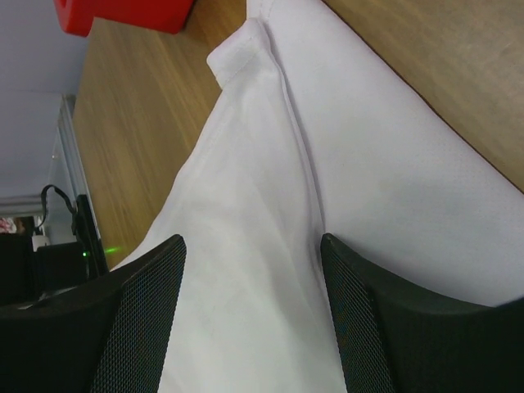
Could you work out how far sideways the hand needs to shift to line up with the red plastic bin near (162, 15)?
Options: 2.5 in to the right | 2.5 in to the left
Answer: 2.5 in to the left
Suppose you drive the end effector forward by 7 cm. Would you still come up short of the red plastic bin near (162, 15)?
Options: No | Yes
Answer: Yes
